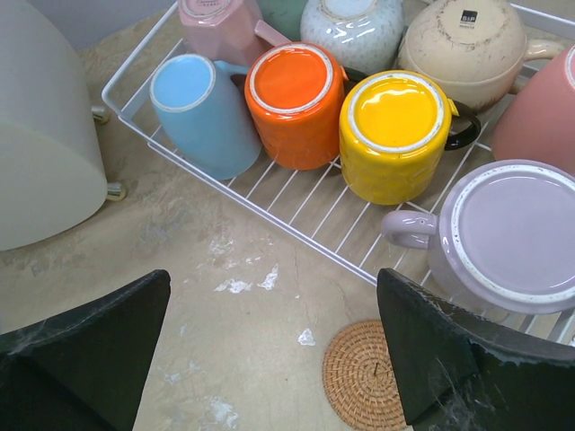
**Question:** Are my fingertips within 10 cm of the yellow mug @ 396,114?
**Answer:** nope

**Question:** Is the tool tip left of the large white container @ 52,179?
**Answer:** nope

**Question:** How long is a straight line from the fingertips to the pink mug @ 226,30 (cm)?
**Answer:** 24.1 cm

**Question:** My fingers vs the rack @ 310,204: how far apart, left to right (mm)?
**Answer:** right 30 mm

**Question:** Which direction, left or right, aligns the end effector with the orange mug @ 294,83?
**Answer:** right

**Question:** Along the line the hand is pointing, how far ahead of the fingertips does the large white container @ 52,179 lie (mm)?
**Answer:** 172 mm

